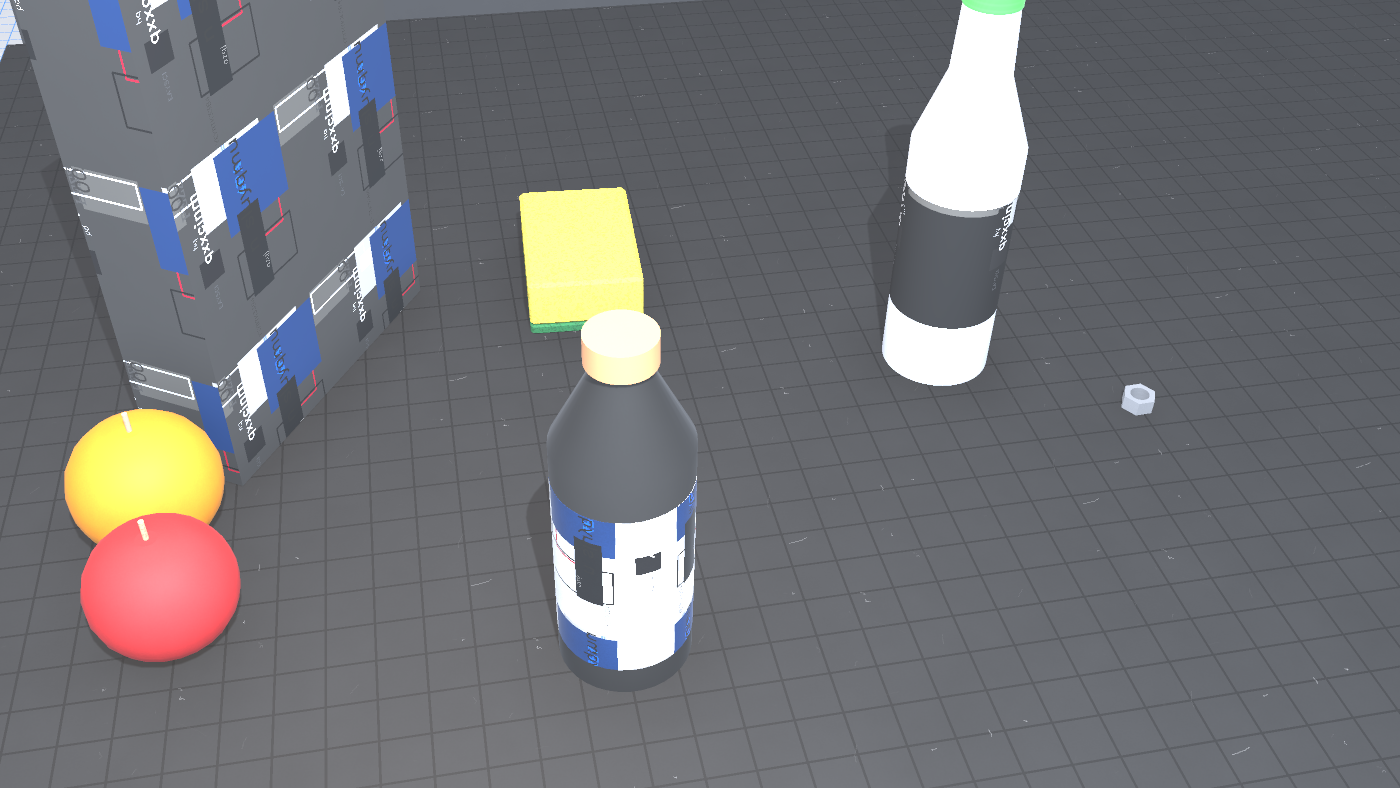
how far away is the sponge at (578, 257) from the camera in this shot
Round it. Write numbers in words. Thirty-two inches.
depth from camera for the spot at pixel (437, 245)
Round it. Write numbers in words. Thirty-four inches.
What's the z-distance of the bottle at (623, 511) from the camera? Round it. Write numbers in words. Twenty-one inches.
